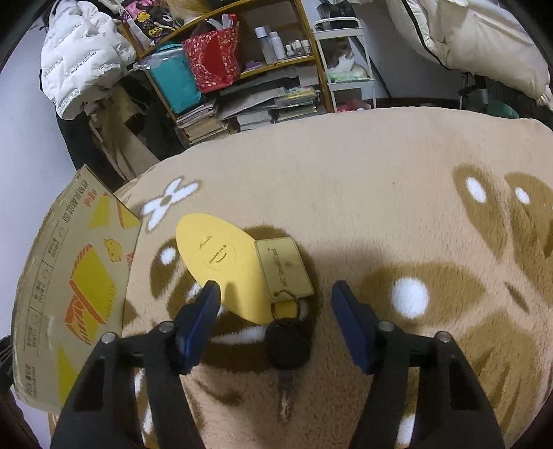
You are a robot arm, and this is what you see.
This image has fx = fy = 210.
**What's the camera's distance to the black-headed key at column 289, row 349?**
It's 4.2 inches away.

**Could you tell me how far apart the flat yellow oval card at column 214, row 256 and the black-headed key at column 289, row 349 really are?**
Looks like 3.6 inches.

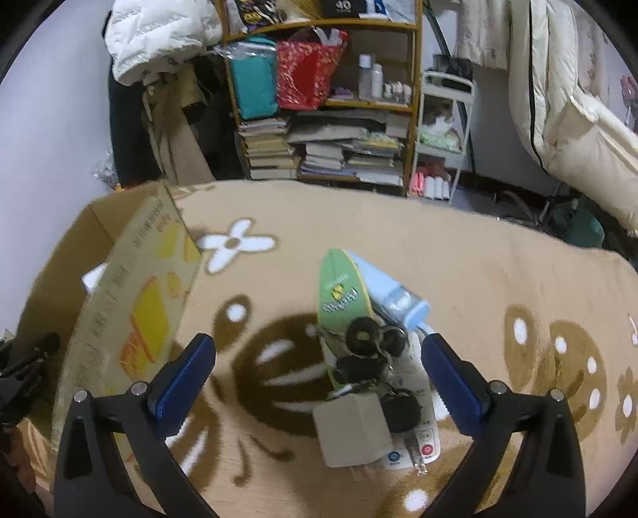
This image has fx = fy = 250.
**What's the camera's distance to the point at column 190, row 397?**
It's 2.9 inches away.

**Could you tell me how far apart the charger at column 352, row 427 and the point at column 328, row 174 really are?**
Looks like 37.8 inches.

